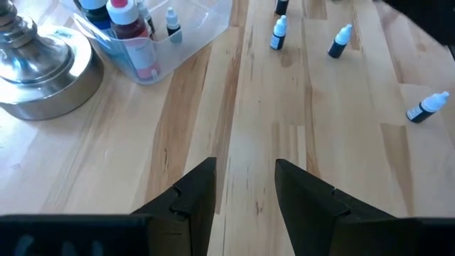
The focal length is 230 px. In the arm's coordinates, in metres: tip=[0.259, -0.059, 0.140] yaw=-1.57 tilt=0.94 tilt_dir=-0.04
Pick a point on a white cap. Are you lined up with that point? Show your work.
White cap: at (343, 36)
Going straight down, the gripper lands at: (231, 229)
Offset right in the image ≈ 0.150 m
Offset up in the image ≈ 0.236 m
Image right, in the arm's axes = (cos(yaw), sin(yaw)) = (cos(-1.57), sin(-1.57)) = (0.001, -1.000)
Image up, in the arm's axes = (-sin(yaw), cos(yaw)) = (1.000, 0.001)
Move = offset right × image right + offset up × image up = 0.150 × (0.001, -1.000) + 0.236 × (1.000, 0.001) = (0.236, -0.150) m
Goal = tip + move = (0.259, -0.059) + (0.236, -0.150) = (0.495, -0.209) m
Length of the move = √(0.236² + (-0.150)²) = 0.280 m
Lined up (within 0.02 m)? 0.280 ≥ 0.02, so no
